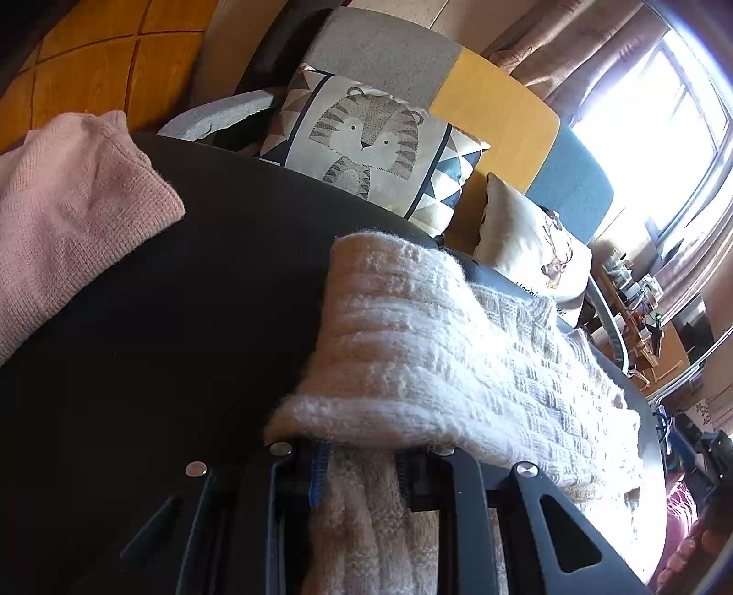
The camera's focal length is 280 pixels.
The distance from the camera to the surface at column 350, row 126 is 20.9 inches.
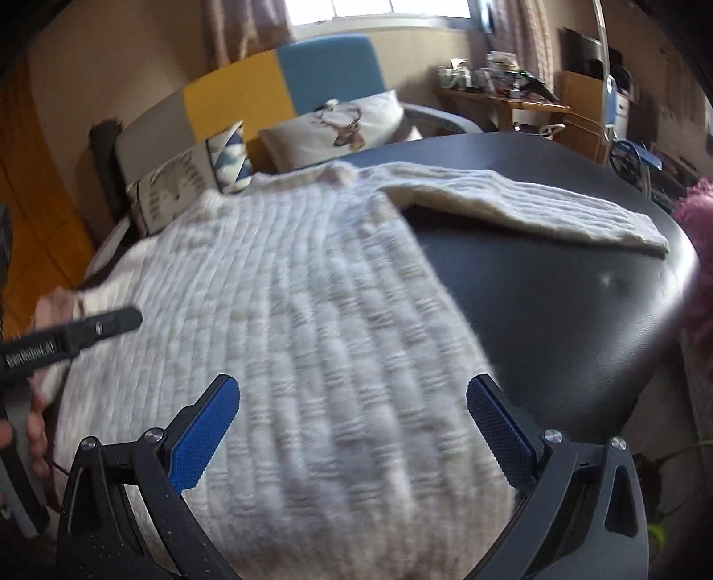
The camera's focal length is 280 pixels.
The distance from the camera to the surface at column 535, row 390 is 5.1 inches.
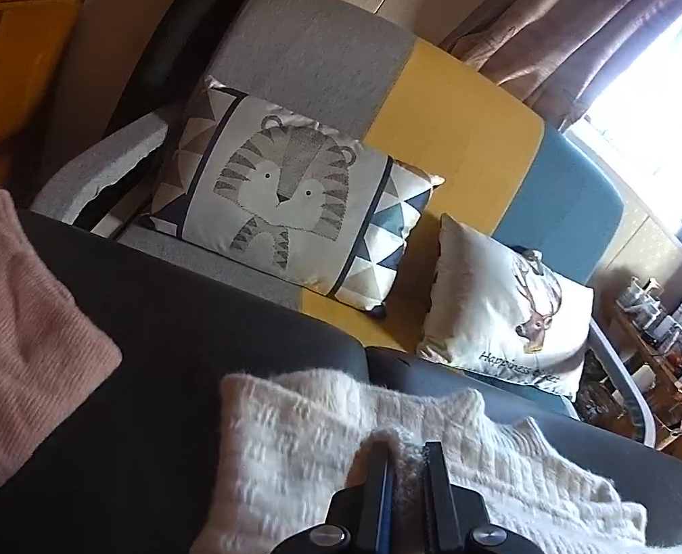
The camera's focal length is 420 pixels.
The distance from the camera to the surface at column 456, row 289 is 33.4 inches.
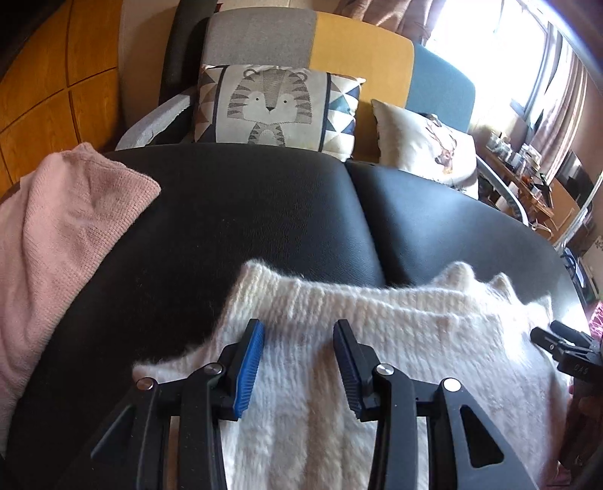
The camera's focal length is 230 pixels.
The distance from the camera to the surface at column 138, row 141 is 13.7 inches.
